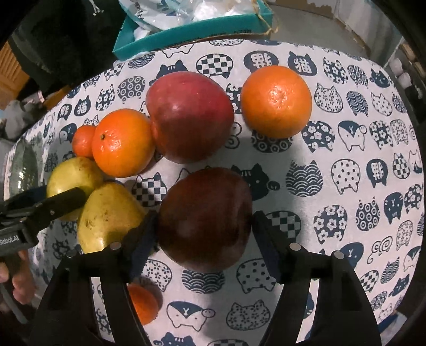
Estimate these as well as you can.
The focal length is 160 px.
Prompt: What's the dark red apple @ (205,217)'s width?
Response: 6.1 cm

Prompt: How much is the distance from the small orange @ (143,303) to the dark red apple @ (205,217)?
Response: 11.0 cm

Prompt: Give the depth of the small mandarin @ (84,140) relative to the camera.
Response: 13.7 cm

